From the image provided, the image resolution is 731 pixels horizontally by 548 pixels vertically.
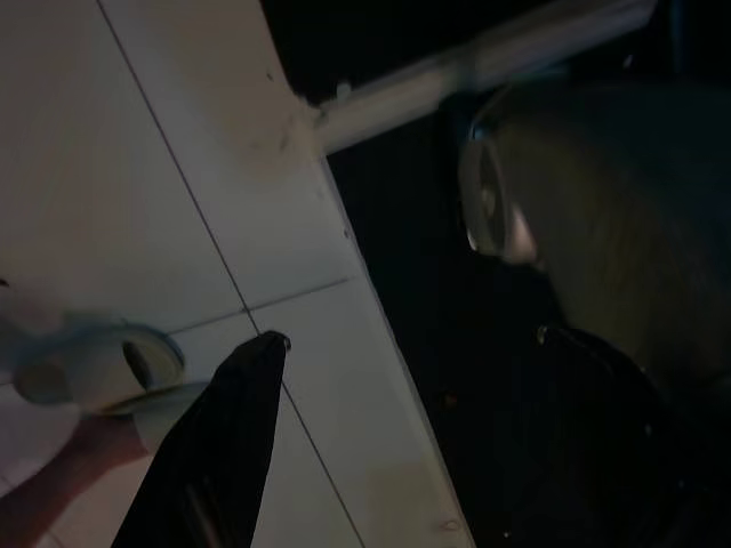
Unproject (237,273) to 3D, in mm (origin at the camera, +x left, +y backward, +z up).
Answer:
(187, -657, -1)

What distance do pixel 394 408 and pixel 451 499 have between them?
212 millimetres

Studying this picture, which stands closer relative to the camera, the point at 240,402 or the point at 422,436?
the point at 240,402

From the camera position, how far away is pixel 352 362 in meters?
0.719

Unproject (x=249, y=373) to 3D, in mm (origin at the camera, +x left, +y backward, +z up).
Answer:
(22, -87, -19)

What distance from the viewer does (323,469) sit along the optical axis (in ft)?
2.650

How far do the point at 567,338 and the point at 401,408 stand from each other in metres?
0.699

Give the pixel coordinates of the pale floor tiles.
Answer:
[137, 171]

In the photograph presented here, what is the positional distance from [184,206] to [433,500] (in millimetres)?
662

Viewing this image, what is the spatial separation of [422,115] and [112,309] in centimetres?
51.5

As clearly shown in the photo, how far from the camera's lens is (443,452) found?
0.811m

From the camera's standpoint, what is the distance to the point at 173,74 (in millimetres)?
557

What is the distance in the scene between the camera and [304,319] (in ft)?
2.245

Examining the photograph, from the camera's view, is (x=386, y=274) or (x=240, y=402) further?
(x=386, y=274)

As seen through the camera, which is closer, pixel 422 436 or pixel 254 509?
pixel 254 509

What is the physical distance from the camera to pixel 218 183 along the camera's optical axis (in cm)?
60.8

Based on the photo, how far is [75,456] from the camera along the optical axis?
61.4cm

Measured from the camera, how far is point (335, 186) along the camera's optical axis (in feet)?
1.999
